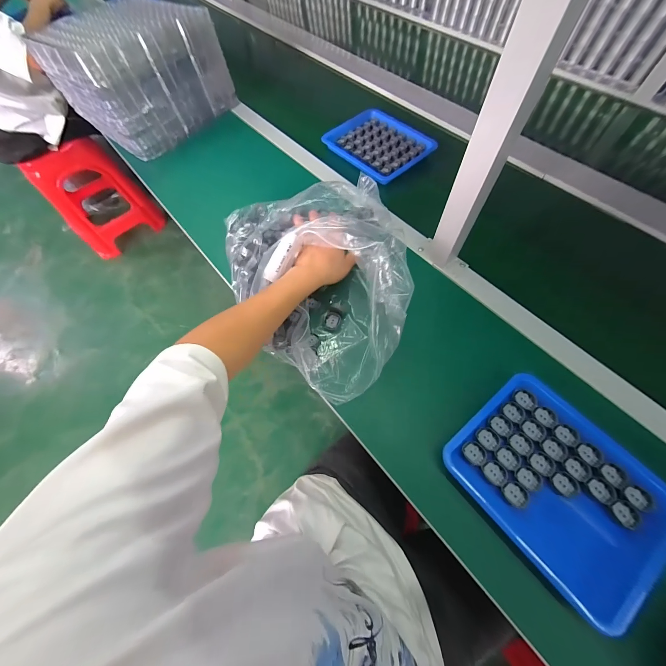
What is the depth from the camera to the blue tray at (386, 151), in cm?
64.0
